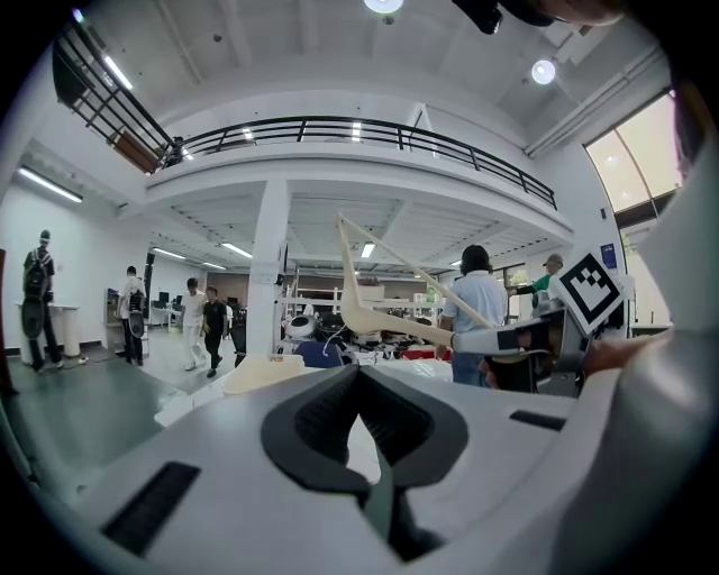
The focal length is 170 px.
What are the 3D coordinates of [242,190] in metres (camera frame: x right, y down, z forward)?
(-1.341, -1.101, 1.592)

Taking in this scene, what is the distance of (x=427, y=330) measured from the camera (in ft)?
0.695

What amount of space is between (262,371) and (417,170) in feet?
7.417

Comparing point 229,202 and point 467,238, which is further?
point 467,238

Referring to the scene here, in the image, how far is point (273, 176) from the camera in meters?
1.479

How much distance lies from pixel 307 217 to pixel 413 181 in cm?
191.4

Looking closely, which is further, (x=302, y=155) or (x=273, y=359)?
(x=302, y=155)

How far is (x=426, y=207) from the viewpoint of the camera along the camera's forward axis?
2359mm

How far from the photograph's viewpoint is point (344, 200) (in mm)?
2303

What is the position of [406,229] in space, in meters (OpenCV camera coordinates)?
(0.956, -1.107, 3.218)

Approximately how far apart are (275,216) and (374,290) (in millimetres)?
1180

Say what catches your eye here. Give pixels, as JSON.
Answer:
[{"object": "hanger", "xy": [382, 319]}]

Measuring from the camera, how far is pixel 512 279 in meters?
4.156

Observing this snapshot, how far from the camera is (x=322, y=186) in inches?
65.39

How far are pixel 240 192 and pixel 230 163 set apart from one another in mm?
365

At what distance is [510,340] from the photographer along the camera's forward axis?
0.134 meters

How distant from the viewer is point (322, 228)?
3306 millimetres
